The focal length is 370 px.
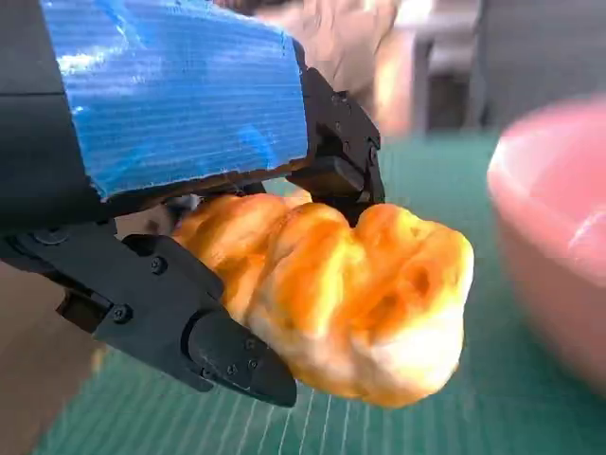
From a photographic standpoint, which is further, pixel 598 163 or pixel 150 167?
pixel 598 163

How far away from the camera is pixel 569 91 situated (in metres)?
0.839

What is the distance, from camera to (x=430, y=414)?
0.563 feet

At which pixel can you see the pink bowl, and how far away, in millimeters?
(558, 246), 127 millimeters

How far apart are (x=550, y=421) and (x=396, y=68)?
11.264 feet

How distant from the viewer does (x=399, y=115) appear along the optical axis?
2.388m

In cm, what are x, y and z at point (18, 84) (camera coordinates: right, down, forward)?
(-3.9, -2.0, 5.0)

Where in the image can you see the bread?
(351, 294)

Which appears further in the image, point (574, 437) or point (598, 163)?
point (598, 163)

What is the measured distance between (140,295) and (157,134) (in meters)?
0.035

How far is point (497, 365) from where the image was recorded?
0.188 meters

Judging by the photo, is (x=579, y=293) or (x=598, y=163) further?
(x=598, y=163)

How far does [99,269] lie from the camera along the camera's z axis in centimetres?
7.2

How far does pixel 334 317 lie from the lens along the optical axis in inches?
4.15

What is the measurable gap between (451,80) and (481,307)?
3.966 ft

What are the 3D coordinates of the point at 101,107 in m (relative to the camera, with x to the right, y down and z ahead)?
(-0.031, -0.019, 0.056)

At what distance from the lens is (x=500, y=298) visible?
0.223 meters

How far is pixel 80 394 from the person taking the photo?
0.204m

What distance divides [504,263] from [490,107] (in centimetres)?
87.1
